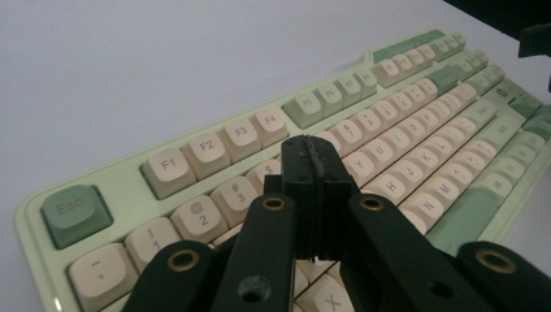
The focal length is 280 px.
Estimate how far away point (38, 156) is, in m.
0.153
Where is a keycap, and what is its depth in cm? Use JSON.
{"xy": [76, 212], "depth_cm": 10.1}
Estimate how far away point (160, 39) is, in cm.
23.9
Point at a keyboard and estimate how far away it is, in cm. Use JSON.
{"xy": [437, 129], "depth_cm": 19.3}
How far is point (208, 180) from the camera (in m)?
0.130
